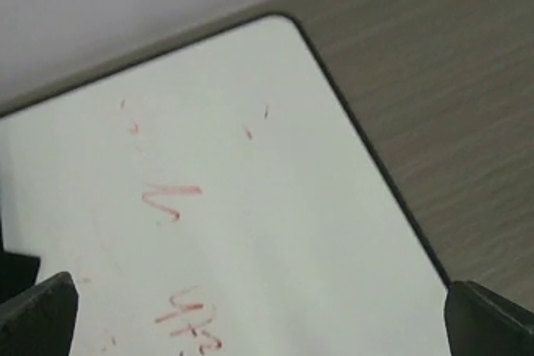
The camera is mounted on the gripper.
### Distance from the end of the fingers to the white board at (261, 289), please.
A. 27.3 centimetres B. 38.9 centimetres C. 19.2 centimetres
A

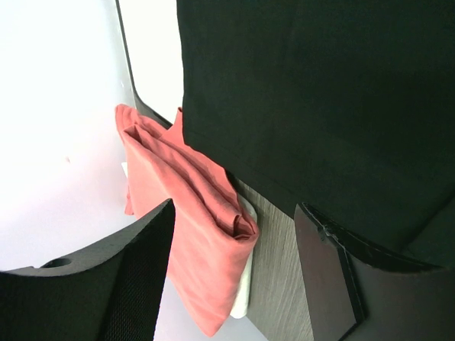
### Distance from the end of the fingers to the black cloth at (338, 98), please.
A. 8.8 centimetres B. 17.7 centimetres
A

